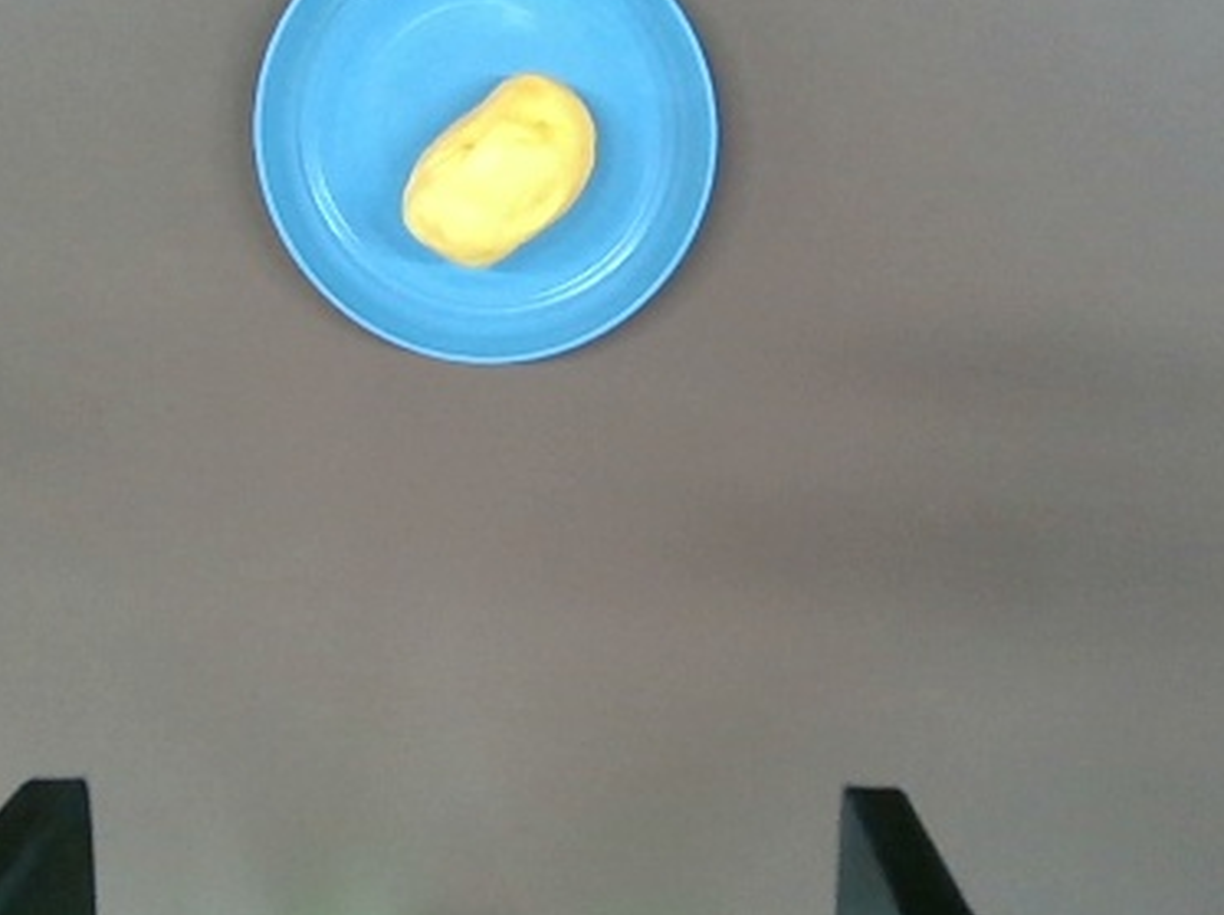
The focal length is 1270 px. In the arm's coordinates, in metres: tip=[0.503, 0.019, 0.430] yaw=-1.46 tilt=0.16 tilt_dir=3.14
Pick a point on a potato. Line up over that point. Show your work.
Potato: pixel (503, 172)
Spot straight below the gripper: (545, 232)
Gap right in the image ≈ -0.015 m
Gap up in the image ≈ 0.033 m
Image right, in the arm's axes = (cos(yaw), sin(yaw)) = (cos(-1.46), sin(-1.46)) = (0.111, -0.994)
Image up, in the arm's axes = (-sin(yaw), cos(yaw)) = (0.994, 0.111)
Move = gap right × image right + gap up × image up = -0.015 × (0.111, -0.994) + 0.033 × (0.994, 0.111) = (0.031, 0.019) m
Target = tip + move = (0.503, 0.019) + (0.031, 0.019) = (0.534, 0.038) m
Distance to move = √(0.031² + 0.019²) = 0.036 m
Already lined up (within 0.02 m)? 0.036 ≥ 0.02, so no
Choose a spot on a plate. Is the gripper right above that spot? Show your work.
Plate: pixel (342, 116)
Spot straight below the gripper: (545, 232)
Gap right in the image ≈ -0.089 m
Gap up in the image ≈ 0.053 m
Image right, in the arm's axes = (cos(yaw), sin(yaw)) = (cos(-1.46), sin(-1.46)) = (0.111, -0.994)
Image up, in the arm's axes = (-sin(yaw), cos(yaw)) = (0.994, 0.111)
Move = gap right × image right + gap up × image up = -0.089 × (0.111, -0.994) + 0.053 × (0.994, 0.111) = (0.043, 0.094) m
Target = tip + move = (0.503, 0.019) + (0.043, 0.094) = (0.546, 0.113) m
Distance to move = √(0.043² + 0.094²) = 0.103 m
Lined up (within 0.02 m)? 0.103 ≥ 0.02, so no
